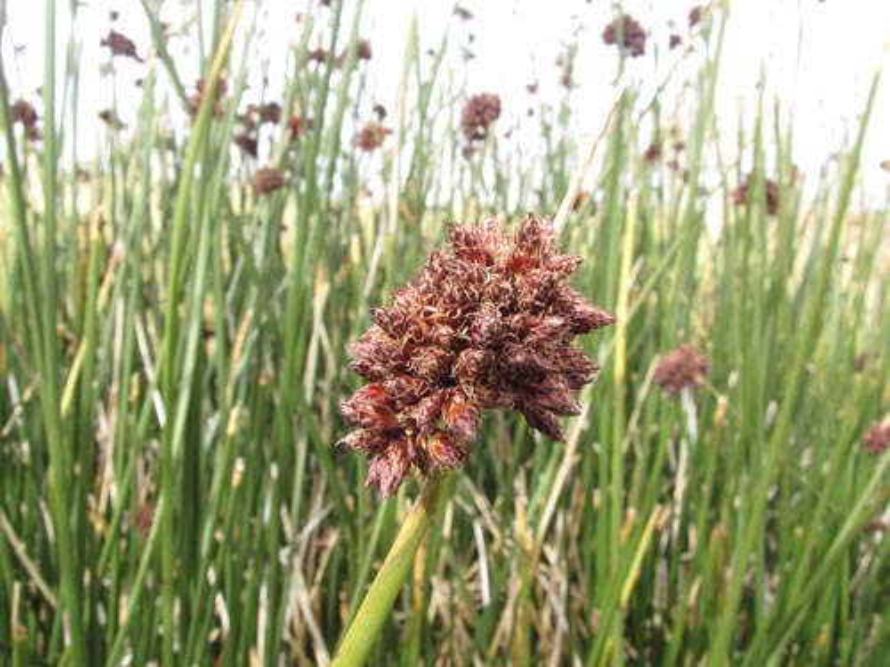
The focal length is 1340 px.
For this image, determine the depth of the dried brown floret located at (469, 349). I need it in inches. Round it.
6
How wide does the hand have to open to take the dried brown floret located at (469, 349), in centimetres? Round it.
3
